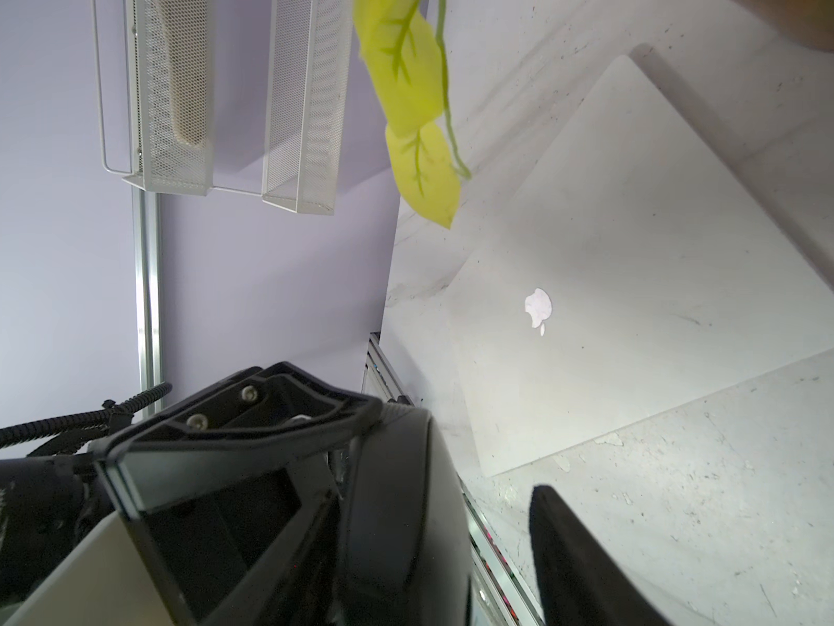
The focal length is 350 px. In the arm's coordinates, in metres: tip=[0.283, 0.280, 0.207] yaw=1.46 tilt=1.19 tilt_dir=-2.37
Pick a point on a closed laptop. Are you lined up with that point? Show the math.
Closed laptop: pixel (638, 281)
Going straight down, the gripper lands at: (764, 443)
Offset right in the image ≈ -0.048 m
Offset up in the image ≈ 0.088 m
Image right, in the arm's axes = (cos(yaw), sin(yaw)) = (cos(1.46), sin(1.46)) = (0.111, 0.994)
Image up, in the arm's axes = (-sin(yaw), cos(yaw)) = (-0.994, 0.111)
Move = offset right × image right + offset up × image up = -0.048 × (0.111, 0.994) + 0.088 × (-0.994, 0.111) = (-0.093, -0.038) m
Goal = tip + move = (0.283, 0.280) + (-0.093, -0.038) = (0.190, 0.242) m
Distance to move = √((-0.093)² + (-0.038)²) = 0.100 m
Lined up (within 0.02 m)? 0.100 ≥ 0.02, so no
